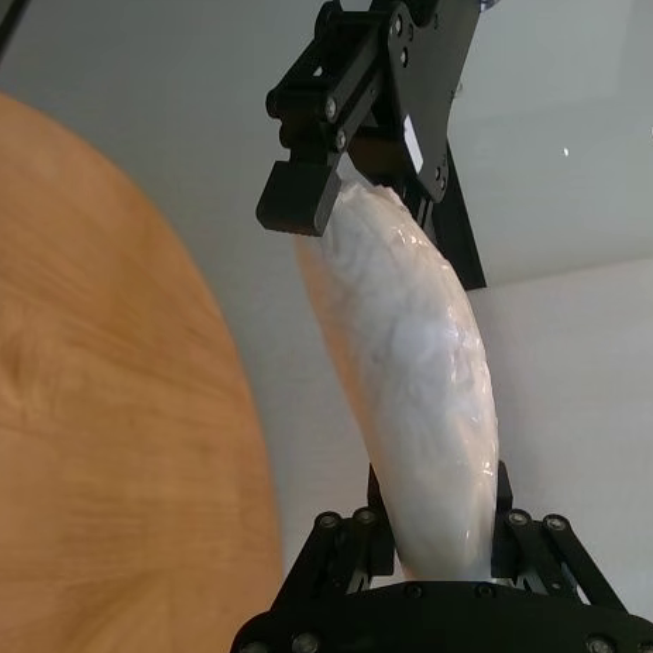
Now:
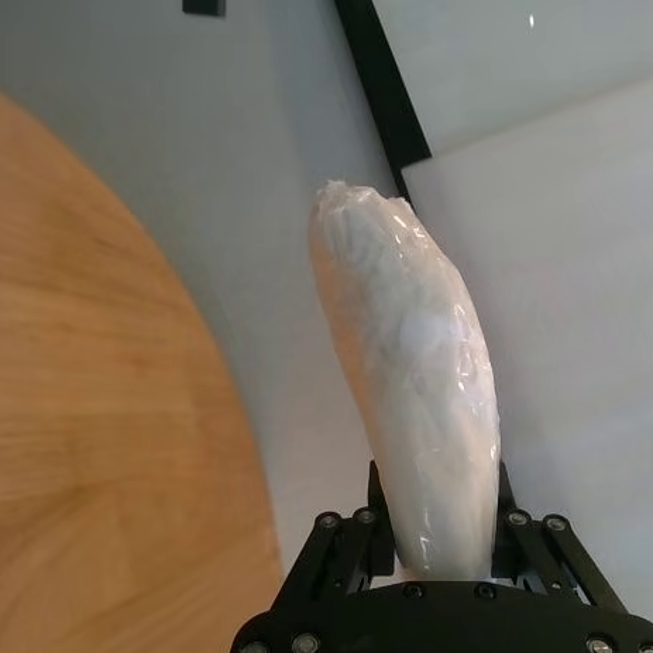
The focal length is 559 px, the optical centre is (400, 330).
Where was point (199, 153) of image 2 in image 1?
[268, 244]
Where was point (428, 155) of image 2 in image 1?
[482, 283]
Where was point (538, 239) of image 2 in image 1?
[580, 380]
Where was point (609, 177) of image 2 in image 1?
[652, 332]
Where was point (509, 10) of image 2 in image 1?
[570, 165]
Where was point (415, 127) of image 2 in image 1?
[473, 255]
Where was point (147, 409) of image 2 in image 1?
[203, 496]
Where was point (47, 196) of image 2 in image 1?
[159, 286]
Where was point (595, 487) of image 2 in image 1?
hidden
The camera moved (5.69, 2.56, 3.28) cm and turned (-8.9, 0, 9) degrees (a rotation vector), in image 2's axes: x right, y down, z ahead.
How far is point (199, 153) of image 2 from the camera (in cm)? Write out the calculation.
In image 1: (268, 244)
Lens distortion: small
Without the rotation = (268, 244) rotated by (8.9, 0, -9) degrees = (244, 175)
Shift in x = 244 - 199 = 45 px
Pixels from centre = 244 - 400 = -156 px
Depth = (focal length × move right - pixels from centre × move ahead) / shift = (559 × 5.69 - (-156) × 3.28) / 45 = (3180.71 - (-511.68)) / 45 = 3692.39 / 45 = 82.1 cm
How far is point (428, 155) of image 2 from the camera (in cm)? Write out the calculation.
In image 1: (482, 283)
Lens distortion: small
Without the rotation = (482, 283) rotated by (8.9, 0, -9) degrees = (469, 181)
Shift in x = 469 - 428 = 41 px
Pixels from centre = 469 - 400 = 69 px
Depth = (focal length × move right - pixels from centre × move ahead) / shift = (559 × 5.69 - 69 × 3.28) / 41 = (3180.71 - 226.32) / 41 = 2954.39 / 41 = 72.1 cm
